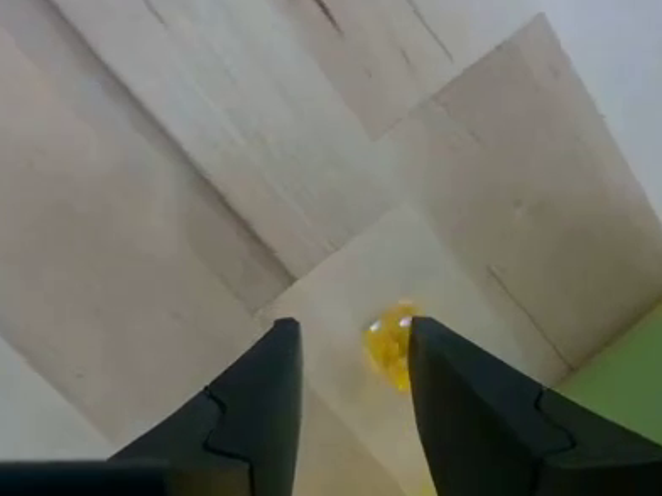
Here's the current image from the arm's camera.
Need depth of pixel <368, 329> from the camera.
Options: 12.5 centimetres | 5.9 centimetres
12.5 centimetres
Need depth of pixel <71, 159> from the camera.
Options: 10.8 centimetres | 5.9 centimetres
10.8 centimetres
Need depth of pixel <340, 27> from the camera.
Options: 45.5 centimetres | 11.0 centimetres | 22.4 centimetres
11.0 centimetres
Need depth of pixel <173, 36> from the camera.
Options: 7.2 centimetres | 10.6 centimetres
10.6 centimetres
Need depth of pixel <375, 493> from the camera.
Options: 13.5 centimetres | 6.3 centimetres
13.5 centimetres
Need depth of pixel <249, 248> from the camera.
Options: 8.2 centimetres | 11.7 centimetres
11.7 centimetres
